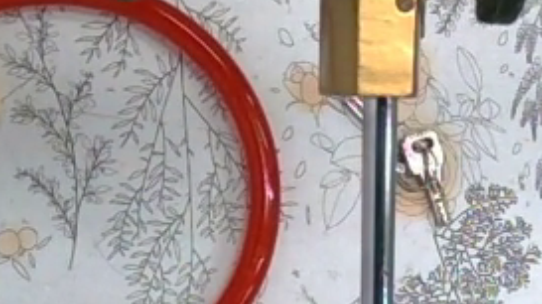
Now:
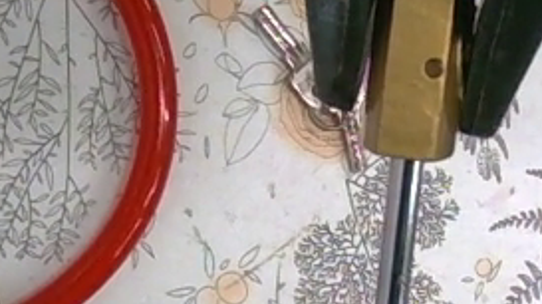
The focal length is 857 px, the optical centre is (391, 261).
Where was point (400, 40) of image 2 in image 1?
moved
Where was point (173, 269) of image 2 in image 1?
out of view
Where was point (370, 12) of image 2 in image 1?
moved
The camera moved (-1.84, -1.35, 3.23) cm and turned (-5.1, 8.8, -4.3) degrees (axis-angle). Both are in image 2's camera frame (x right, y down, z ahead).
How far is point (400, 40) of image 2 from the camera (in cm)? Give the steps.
In image 1: it moved, so can't triangulate
Depth by eye: about 10.1 cm
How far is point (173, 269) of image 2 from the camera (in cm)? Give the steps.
In image 1: out of view, so can't triangulate
Depth by eye: about 30.9 cm
